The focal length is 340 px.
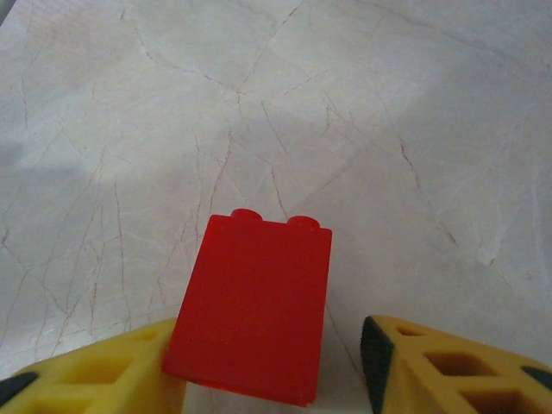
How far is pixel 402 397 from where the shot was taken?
0.224 ft

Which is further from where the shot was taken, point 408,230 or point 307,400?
point 408,230

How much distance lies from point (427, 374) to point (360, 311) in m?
0.042

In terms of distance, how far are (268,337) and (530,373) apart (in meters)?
0.048

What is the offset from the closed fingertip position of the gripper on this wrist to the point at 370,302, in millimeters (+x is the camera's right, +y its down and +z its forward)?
(29, -6, 12)

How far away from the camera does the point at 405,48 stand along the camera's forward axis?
169 millimetres

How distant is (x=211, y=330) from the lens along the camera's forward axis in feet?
0.238

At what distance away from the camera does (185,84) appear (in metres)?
0.167

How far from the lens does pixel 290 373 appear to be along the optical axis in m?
0.067

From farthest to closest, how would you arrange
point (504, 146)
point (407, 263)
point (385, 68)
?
point (385, 68) > point (504, 146) > point (407, 263)

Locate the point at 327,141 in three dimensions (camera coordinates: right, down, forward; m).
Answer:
(0.023, -0.028, 0.141)

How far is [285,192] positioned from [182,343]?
0.071m

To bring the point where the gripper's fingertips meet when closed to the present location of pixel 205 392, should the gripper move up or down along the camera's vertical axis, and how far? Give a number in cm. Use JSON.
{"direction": "down", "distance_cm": 1.7}

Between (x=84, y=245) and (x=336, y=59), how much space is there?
142mm

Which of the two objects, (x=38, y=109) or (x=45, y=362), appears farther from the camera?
(x=38, y=109)

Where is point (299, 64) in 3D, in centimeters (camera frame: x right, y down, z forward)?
(1.4, -7.2, 16.9)

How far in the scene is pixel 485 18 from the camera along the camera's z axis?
0.177m

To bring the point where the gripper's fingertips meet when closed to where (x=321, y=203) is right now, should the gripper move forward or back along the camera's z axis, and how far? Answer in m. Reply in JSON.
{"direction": "forward", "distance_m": 0.032}

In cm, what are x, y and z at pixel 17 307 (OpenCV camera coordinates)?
(-8.5, 3.3, 11.2)

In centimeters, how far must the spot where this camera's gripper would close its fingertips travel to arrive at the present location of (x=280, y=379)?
2.6

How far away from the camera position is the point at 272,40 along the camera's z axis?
18.2cm

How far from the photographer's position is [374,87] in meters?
0.156

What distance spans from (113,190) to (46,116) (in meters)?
0.065

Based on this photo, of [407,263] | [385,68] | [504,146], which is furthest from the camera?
[385,68]

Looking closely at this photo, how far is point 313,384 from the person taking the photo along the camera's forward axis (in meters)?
0.067
